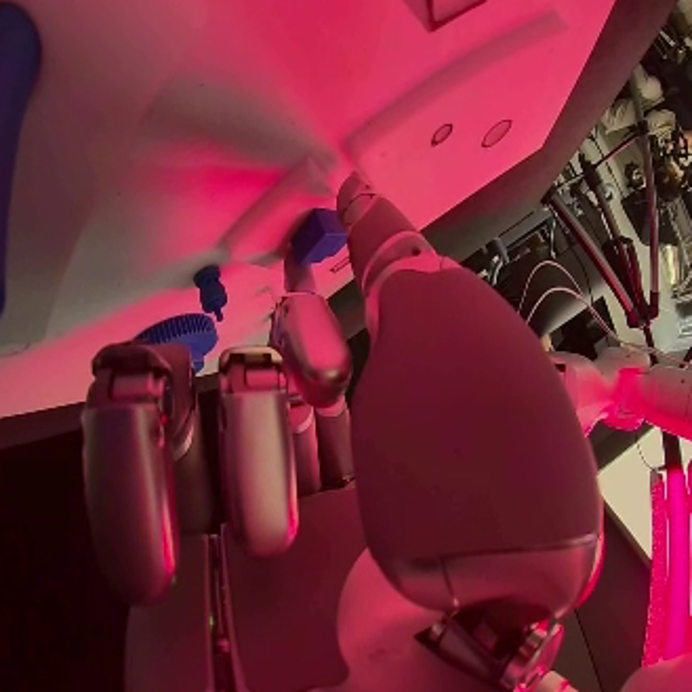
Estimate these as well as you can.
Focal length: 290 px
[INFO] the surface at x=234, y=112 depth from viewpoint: 7.0cm
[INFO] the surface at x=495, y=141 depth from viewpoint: 14.5cm
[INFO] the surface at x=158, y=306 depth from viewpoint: 13.1cm
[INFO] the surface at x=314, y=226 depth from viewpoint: 12.5cm
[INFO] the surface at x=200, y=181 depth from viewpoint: 8.5cm
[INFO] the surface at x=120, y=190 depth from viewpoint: 6.6cm
